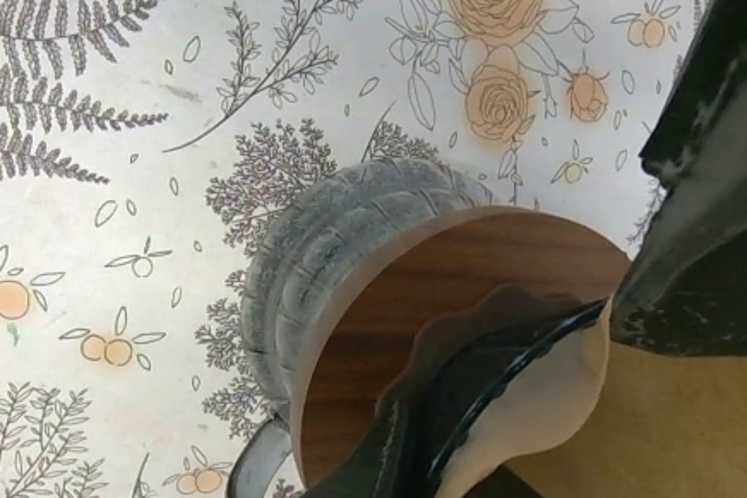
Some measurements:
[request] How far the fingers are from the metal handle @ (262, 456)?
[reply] roughly 133 mm
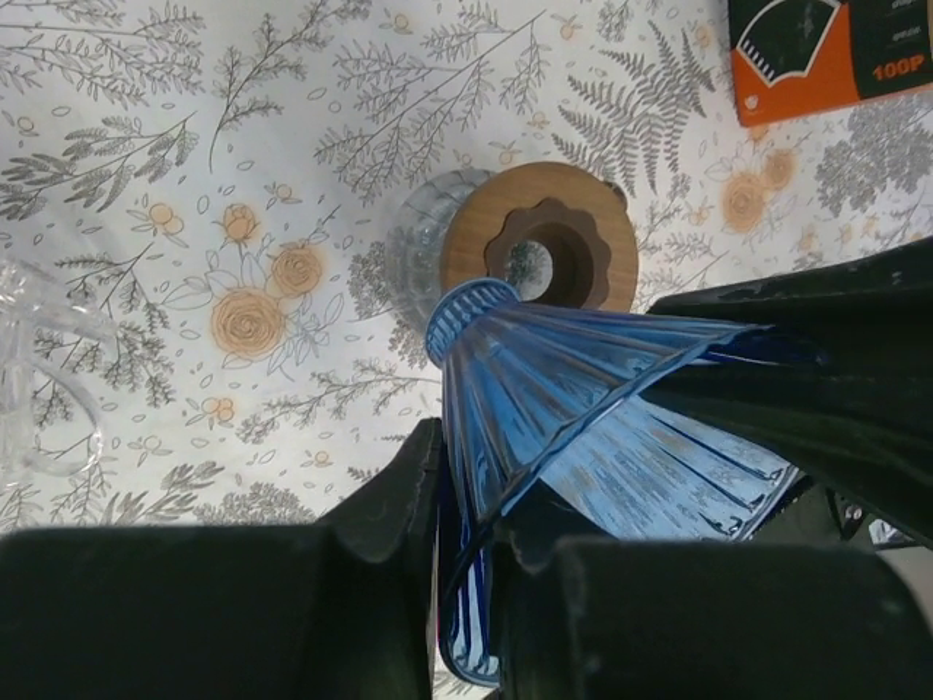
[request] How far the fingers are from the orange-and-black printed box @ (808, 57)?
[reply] roughly 362 mm
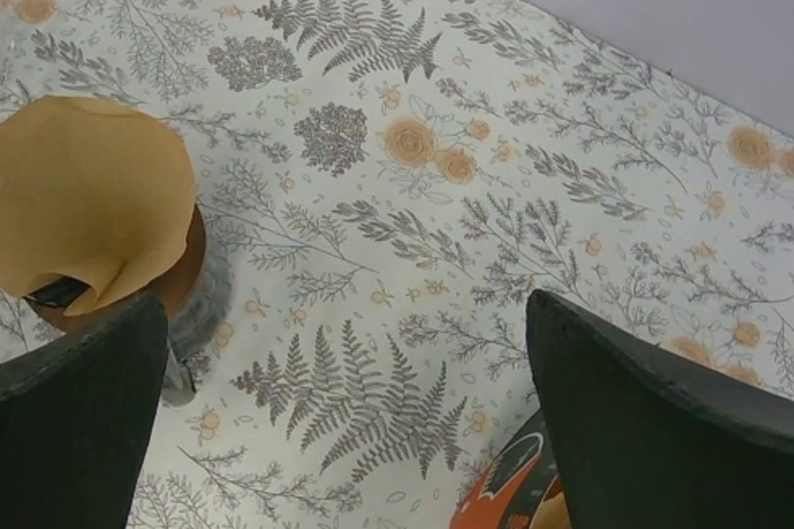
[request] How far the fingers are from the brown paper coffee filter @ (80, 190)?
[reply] roughly 209 mm
